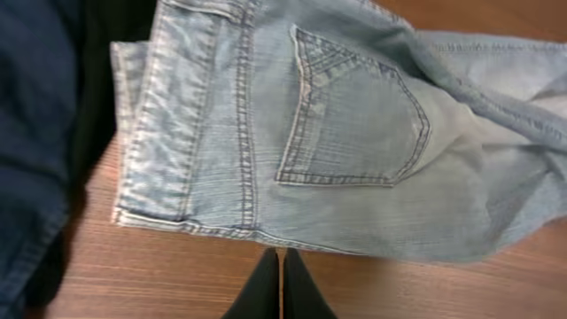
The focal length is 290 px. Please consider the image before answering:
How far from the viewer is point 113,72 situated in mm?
212

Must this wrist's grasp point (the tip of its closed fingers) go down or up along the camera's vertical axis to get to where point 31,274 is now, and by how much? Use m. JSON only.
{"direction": "down", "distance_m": 0.036}

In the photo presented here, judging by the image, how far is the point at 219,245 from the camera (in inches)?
8.94

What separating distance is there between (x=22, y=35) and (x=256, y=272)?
22.5 cm

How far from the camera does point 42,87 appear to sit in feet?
0.62

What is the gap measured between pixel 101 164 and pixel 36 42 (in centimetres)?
8.9

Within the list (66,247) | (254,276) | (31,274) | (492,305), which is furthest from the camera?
(492,305)

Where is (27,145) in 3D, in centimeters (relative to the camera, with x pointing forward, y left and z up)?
(17.9, 16.1, 0.9)

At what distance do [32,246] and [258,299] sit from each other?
7.44 inches

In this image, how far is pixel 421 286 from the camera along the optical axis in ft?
0.87

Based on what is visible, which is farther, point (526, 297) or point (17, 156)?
point (526, 297)

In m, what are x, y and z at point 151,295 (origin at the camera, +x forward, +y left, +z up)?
(0.211, 0.098, -0.100)

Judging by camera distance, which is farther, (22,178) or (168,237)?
(168,237)

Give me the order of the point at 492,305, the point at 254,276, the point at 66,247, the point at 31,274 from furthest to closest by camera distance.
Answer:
the point at 492,305
the point at 66,247
the point at 31,274
the point at 254,276

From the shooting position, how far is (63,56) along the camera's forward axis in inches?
7.67

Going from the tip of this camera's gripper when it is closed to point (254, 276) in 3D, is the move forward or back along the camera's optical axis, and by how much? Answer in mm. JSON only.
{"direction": "back", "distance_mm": 23}

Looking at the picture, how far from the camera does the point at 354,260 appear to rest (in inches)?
9.95

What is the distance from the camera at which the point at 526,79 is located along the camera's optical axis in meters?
0.33

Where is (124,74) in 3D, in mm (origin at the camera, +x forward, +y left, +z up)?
(212, 118, 63)

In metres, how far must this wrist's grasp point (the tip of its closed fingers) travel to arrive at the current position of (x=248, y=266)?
0.15

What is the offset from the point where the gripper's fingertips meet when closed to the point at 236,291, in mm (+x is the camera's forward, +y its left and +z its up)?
(131, 36, -70)

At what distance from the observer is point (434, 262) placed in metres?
0.27

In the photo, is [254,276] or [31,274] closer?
[254,276]

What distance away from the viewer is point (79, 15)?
0.671ft

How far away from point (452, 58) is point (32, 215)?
0.39 m

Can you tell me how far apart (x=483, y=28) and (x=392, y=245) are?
275mm

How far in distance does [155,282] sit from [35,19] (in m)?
0.20
